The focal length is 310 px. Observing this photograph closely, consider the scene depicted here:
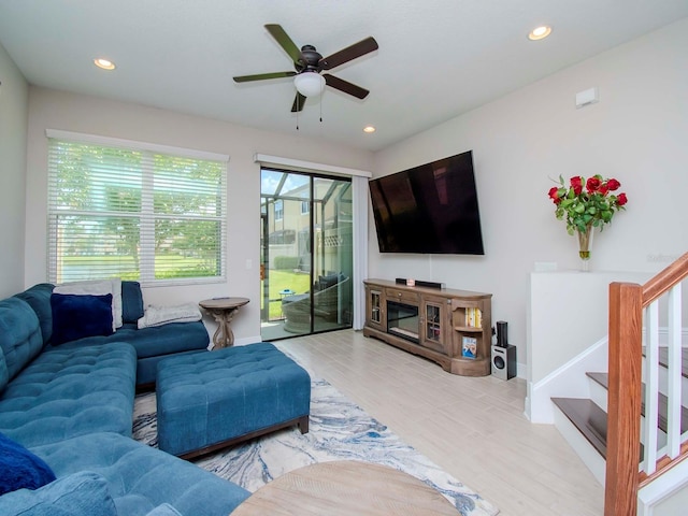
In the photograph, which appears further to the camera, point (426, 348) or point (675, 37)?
point (426, 348)

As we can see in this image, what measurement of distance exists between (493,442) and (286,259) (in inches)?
132

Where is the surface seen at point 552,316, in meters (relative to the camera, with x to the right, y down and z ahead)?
(1.58, 0.45, 2.37)

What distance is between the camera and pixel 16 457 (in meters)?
0.74

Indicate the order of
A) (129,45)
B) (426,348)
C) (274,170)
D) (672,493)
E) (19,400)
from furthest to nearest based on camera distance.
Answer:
(274,170) > (426,348) > (129,45) > (19,400) > (672,493)

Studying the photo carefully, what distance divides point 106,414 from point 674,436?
245cm

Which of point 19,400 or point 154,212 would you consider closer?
point 19,400

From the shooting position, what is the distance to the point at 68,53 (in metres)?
2.54

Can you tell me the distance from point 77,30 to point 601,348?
4489 millimetres

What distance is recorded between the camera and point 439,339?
3422mm

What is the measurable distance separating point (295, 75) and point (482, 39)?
1.45 meters

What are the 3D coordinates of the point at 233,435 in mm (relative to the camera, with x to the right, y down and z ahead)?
(-651, 1050, 1840)

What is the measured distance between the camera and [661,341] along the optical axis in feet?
7.32

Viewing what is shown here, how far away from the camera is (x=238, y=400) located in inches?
72.1

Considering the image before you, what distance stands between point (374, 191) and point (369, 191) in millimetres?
406

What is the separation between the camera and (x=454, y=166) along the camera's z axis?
3.43 meters

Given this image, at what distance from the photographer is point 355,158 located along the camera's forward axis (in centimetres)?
501

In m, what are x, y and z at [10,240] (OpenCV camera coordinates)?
(-2.84, -0.15, 2.65)

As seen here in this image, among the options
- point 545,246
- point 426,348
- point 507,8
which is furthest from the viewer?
point 426,348

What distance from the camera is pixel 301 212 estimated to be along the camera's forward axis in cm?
467

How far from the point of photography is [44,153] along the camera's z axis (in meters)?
3.06

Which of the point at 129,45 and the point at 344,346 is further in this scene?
the point at 344,346

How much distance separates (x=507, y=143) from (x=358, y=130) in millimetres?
1882
